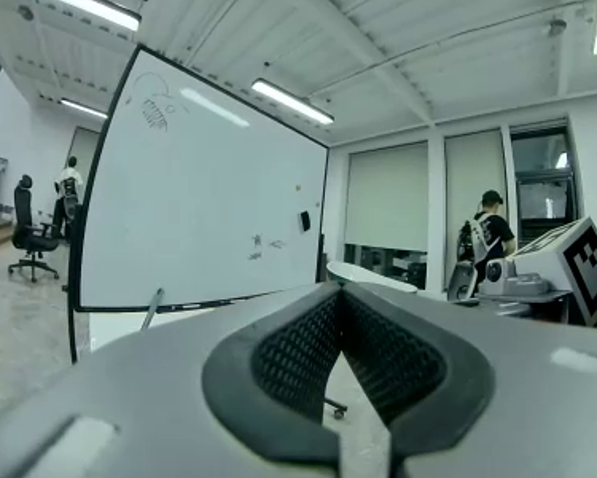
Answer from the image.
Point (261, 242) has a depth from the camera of 119.0 cm.
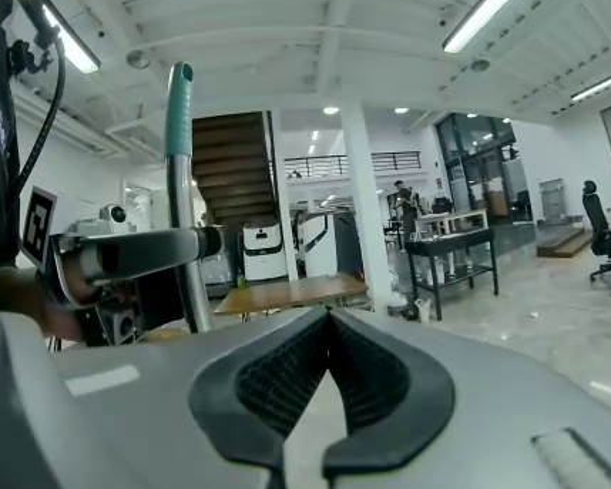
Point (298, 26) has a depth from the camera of 109.0 cm.
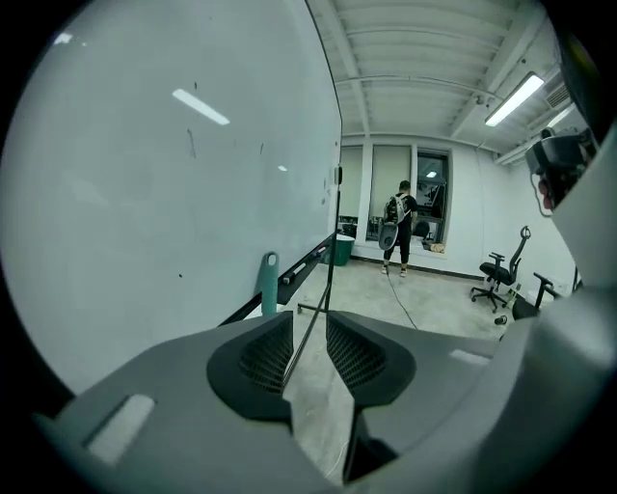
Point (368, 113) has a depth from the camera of 200.3 cm.
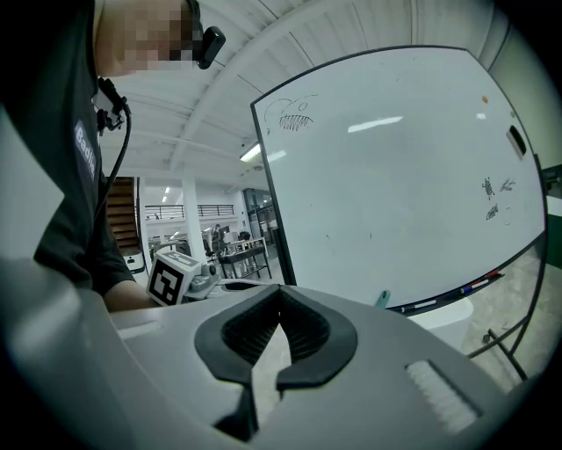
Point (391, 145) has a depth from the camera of 27.4 cm.
